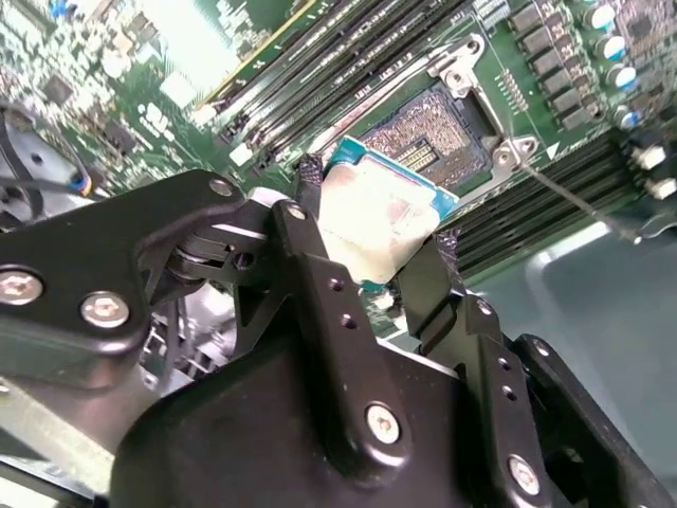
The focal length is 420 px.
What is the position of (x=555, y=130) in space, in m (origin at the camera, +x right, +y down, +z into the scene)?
(0.104, -0.058, 0.198)

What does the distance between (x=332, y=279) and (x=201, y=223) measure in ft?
0.106

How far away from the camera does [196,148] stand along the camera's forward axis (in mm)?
210

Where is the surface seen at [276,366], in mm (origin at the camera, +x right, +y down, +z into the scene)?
(-10, 19, 70)

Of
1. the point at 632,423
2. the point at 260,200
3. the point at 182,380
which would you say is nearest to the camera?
the point at 260,200

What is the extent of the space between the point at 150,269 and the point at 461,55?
0.158 meters

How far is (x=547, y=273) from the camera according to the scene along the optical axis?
0.753 feet

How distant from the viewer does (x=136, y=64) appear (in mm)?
187

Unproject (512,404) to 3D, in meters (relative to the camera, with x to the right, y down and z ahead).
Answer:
(0.034, 0.030, 0.081)

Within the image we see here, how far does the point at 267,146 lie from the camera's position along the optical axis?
8.00 inches

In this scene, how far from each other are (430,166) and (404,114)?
0.029 meters

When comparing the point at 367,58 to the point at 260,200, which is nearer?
the point at 260,200

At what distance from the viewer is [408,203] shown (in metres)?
0.140

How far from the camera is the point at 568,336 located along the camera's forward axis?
19.6 cm

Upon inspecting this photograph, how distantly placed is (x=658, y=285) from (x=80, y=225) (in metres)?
0.221

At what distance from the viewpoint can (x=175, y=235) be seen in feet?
0.280

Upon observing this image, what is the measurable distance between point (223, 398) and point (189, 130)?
175 millimetres

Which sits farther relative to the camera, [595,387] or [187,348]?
[187,348]

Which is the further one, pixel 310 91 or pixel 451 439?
pixel 310 91

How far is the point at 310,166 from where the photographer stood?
0.138 m

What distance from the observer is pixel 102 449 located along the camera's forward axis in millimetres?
55

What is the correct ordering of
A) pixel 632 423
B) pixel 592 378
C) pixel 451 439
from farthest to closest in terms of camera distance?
pixel 592 378 > pixel 632 423 > pixel 451 439

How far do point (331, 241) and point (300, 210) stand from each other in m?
0.038
